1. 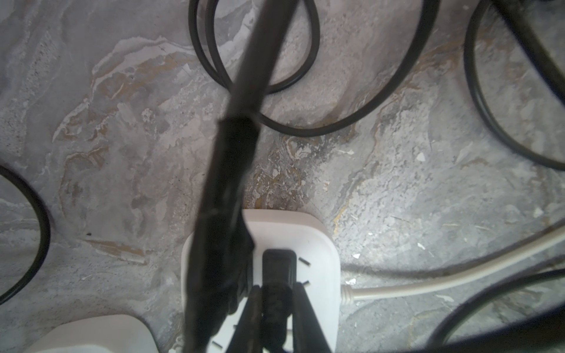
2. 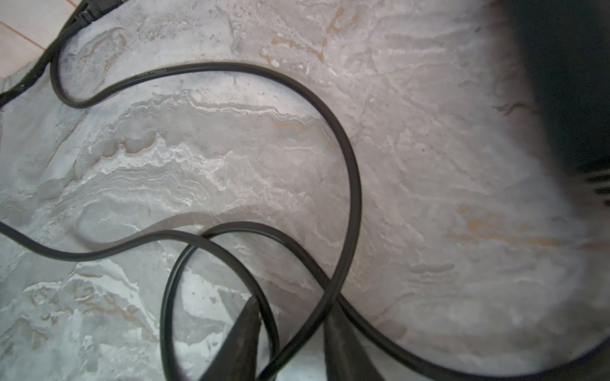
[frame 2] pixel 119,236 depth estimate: 0.14 m
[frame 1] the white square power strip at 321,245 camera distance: 0.12 m
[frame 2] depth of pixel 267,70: 0.12 m
